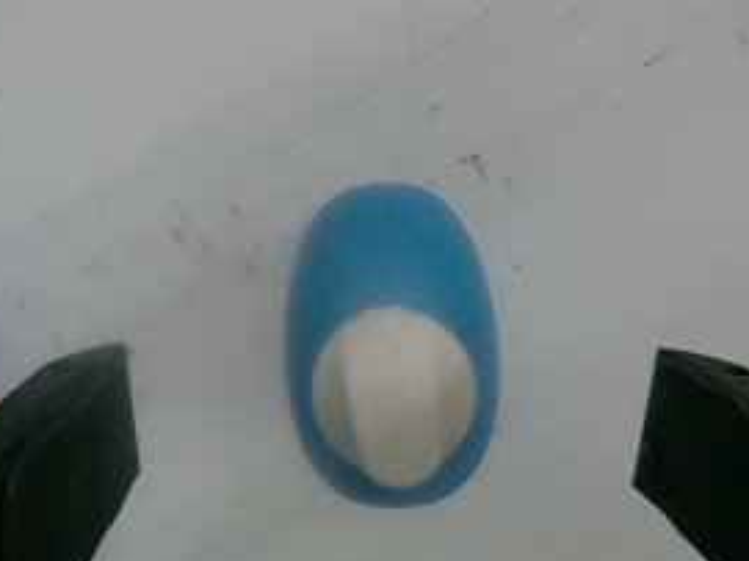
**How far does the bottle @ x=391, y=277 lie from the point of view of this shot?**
About 13.5 centimetres.

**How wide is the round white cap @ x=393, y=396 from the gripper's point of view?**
About 3.1 centimetres.

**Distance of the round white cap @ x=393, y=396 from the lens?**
About 11.1 centimetres.

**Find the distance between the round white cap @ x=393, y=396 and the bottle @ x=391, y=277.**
About 3.5 centimetres.

